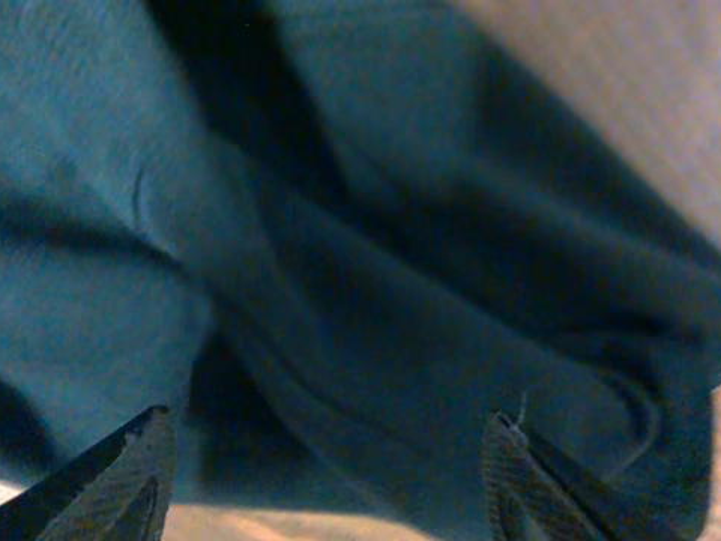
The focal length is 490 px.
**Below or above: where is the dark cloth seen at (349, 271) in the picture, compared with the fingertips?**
above

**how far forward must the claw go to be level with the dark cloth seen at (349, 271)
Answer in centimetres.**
4.6

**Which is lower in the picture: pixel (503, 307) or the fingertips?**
the fingertips

